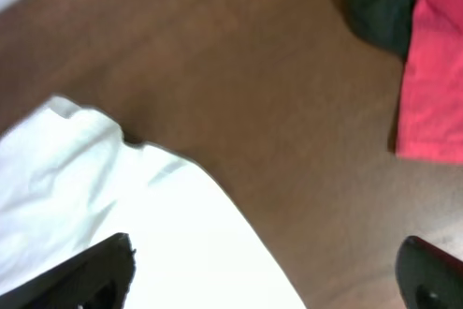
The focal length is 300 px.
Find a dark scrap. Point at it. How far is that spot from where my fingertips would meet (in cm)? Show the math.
Where the fingertips would meet: pixel (264, 250), depth ≈ 9.5 cm
Dark scrap: pixel (380, 10), depth ≈ 26.8 cm
Ahead = object depth - fingertip depth = 26.8 - 9.5 = 17.3 cm
Right of the fingertips ≈ 10.3 cm
Down from the fingertips ≈ -14.9 cm
Distance = sqrt(ahead^2 + right^2 + down^2) = sqrt(17.3^2 + 10.3^2 + (-14.9)^2) = 25.0 cm
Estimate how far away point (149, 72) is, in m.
0.29
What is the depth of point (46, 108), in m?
0.29
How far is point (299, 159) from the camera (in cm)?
28.2
